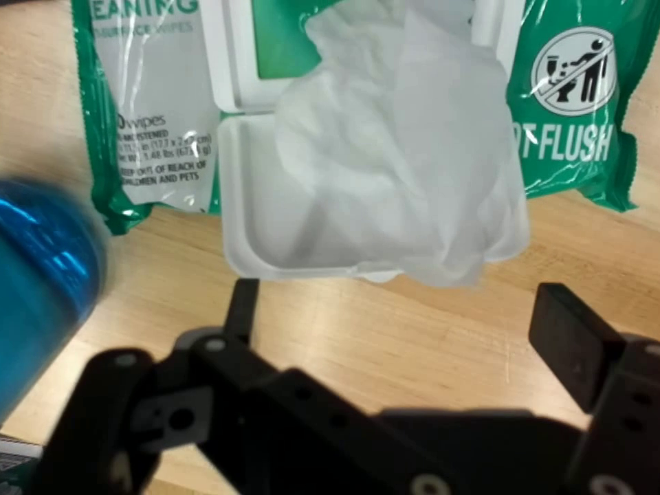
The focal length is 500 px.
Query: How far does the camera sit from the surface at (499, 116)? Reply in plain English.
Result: The estimated depth of the surface at (499, 116) from the camera is 0.163 m.
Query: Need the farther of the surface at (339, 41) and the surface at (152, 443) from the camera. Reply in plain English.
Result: Comparing the surface at (152, 443) and the surface at (339, 41), the more distant object is the surface at (339, 41).
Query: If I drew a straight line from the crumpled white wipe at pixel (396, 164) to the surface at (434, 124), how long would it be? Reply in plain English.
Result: distance from the crumpled white wipe at pixel (396, 164) to the surface at (434, 124) is roughly 0.018 m
